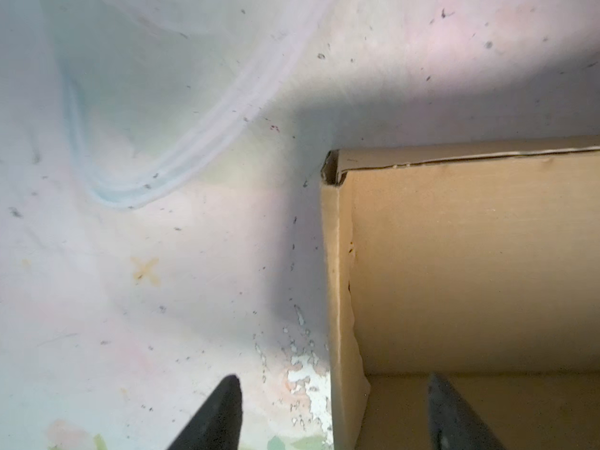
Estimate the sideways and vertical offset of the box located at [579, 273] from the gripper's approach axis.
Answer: 15.5 cm right / 3.6 cm down
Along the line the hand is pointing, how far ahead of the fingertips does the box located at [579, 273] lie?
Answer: 9.4 cm
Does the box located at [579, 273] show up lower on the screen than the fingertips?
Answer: no
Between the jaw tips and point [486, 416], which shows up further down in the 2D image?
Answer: point [486, 416]
